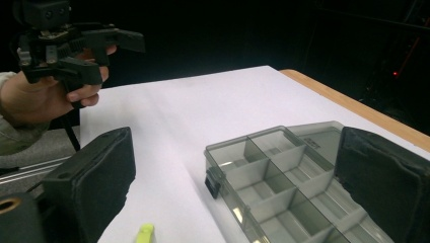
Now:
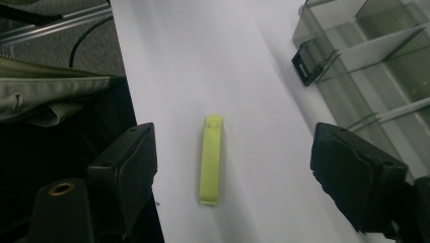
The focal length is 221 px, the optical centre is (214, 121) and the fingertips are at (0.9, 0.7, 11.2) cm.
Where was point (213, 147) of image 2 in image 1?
out of view
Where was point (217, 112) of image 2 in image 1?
[150, 222]
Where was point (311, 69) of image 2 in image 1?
[213, 185]
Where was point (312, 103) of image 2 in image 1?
[222, 212]
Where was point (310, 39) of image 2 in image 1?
[210, 167]
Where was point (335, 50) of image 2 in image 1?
[222, 171]
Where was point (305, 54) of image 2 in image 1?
[209, 176]
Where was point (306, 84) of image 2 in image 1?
[214, 196]
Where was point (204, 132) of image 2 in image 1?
[137, 236]
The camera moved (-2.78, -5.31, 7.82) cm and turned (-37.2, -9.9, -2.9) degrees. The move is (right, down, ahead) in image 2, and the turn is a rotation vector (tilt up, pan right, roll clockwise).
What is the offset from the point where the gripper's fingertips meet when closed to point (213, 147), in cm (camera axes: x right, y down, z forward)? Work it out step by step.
Match in image 1: out of view, so can't triangulate
Estimated depth ≈ 16.2 cm
Right of the camera = (x − centre x) × depth ÷ focal length = (213 − 214) × 16.2 ÷ 221 = -0.1 cm
Down from the camera = (y − centre y) × depth ÷ focal length = (147 − 121) × 16.2 ÷ 221 = 1.9 cm
Offset = (right, down, depth) − fingertips = (-0.1, 1.9, 16.2) − (0.9, 0.7, 11.2) = (-1.0, 1.2, 5.0) cm
Between the fingers? no
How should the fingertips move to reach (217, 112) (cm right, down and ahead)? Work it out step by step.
Match in image 1: (150, 222)
Lens distortion: small
Without the rotation = (150, 222) rotated by (37.2, 9.9, 2.9) degrees = (193, 68)
Shift in y = 68 − 112 = -44 px
Pixels from centre = 68 − 121 = -53 px
Depth = (focal length × move down − pixels from centre × move ahead) ÷ shift = (221 × (-5.31) − (-53) × 7.82) ÷ (-44) = (-1173.51 − (-414.46)) ÷ (-44) = -759.05 ÷ (-44) = 17.3 cm
Right of the camera = (x − centre x) × depth ÷ focal length = (217 − 214) × 17.3 ÷ 221 = 0.2 cm
Down from the camera = (y − centre y) × depth ÷ focal length = (112 − 121) × 17.3 ÷ 221 = -0.7 cm
Offset = (right, down, depth) − fingertips = (0.2, -0.7, 17.3) − (0.9, 0.7, 11.2) = (-0.7, -1.4, 6.1) cm
Between the fingers? no
